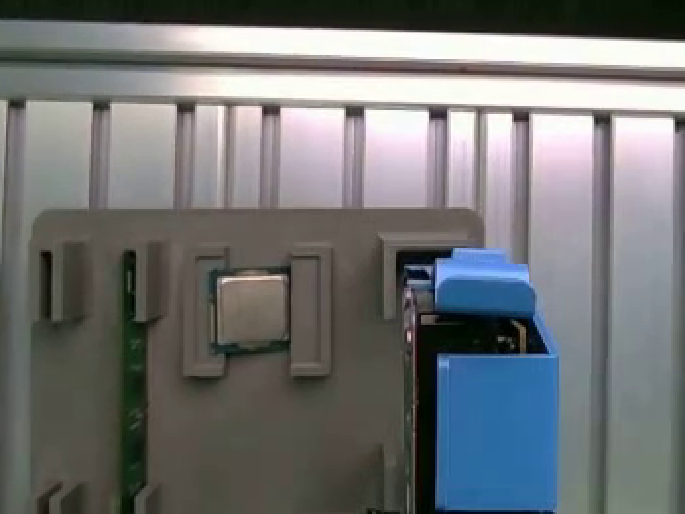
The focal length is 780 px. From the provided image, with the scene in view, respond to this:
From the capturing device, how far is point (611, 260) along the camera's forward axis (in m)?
0.361

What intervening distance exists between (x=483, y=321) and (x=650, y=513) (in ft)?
0.929

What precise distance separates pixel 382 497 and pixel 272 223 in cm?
13.4

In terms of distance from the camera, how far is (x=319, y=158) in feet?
1.201

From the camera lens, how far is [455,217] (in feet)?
1.173

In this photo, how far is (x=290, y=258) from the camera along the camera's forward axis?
35.4 centimetres

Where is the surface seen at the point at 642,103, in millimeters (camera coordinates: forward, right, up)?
(358, 144, 74)

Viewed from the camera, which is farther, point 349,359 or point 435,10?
point 435,10

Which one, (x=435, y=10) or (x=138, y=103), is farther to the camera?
(x=435, y=10)

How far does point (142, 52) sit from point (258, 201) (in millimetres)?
88

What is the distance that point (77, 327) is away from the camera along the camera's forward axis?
0.366 m

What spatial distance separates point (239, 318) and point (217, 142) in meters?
0.083

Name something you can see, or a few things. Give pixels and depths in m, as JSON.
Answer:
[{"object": "chip", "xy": [250, 310], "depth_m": 0.354}, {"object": "holder", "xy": [321, 457], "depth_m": 0.363}, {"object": "disk", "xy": [489, 408], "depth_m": 0.123}]

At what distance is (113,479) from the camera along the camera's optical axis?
1.206ft

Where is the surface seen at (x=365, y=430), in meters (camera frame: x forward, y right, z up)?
(0.362, 0.011, -0.079)

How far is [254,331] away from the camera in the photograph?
0.355m

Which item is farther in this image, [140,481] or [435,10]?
[435,10]

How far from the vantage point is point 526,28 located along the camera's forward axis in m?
1.147
